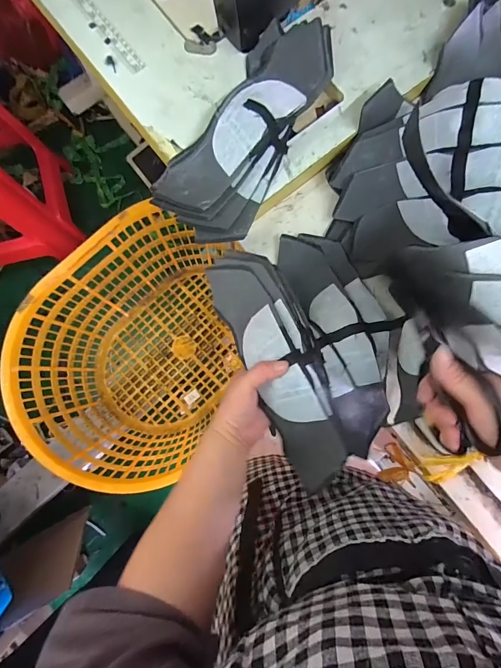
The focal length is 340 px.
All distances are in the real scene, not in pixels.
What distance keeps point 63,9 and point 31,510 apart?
106.1 centimetres

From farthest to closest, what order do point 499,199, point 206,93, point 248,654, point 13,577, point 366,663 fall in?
point 13,577 → point 206,93 → point 499,199 → point 248,654 → point 366,663

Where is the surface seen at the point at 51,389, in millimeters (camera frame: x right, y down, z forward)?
(-433, 122, 756)

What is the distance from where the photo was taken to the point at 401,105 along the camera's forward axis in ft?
1.653

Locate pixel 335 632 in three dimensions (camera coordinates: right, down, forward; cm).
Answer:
(4.6, 16.1, 18.1)

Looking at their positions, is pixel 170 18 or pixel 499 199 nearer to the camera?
pixel 499 199

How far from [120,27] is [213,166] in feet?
0.844

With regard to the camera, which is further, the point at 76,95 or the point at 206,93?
the point at 76,95

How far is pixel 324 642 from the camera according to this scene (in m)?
0.176

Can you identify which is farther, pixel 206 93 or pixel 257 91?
pixel 206 93

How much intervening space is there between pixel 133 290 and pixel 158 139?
0.482 meters

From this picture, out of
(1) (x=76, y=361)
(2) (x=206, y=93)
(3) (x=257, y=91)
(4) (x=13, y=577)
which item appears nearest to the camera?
(3) (x=257, y=91)

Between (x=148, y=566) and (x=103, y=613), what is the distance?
4.4cm

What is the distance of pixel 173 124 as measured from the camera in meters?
0.487

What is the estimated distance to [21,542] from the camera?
115.4 cm

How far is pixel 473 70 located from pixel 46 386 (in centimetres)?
94.9

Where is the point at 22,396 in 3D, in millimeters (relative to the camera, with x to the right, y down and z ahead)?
(-445, 123, 680)

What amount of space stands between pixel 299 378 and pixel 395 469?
0.298 metres

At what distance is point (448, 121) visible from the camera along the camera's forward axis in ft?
1.262

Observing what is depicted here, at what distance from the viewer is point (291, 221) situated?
514 millimetres

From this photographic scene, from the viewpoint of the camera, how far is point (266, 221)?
516mm

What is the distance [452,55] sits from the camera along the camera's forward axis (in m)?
0.486

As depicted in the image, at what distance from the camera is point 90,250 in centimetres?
68.3
